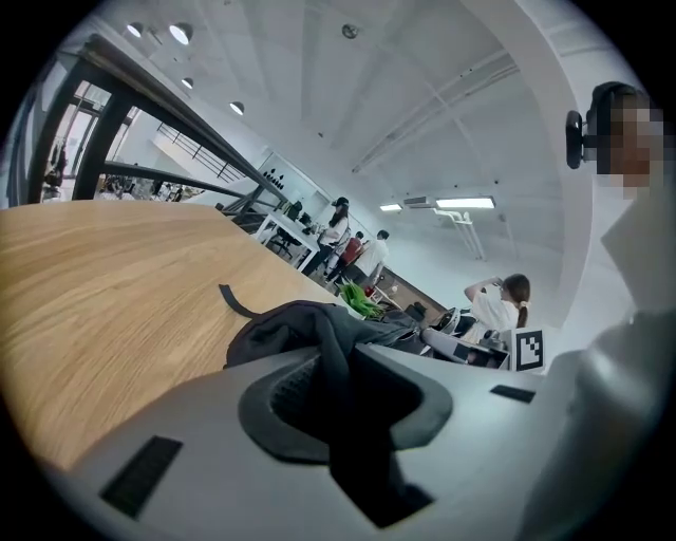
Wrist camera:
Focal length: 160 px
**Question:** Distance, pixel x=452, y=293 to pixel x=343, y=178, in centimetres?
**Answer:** 529.5 centimetres

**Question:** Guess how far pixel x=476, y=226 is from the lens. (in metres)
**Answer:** 2.783 metres

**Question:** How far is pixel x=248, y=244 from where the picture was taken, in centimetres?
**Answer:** 56.3 centimetres

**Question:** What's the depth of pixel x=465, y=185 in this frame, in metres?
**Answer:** 2.376 metres

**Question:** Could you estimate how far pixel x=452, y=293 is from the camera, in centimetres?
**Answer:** 302.3 centimetres

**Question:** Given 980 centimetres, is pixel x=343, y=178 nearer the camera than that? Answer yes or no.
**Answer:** yes

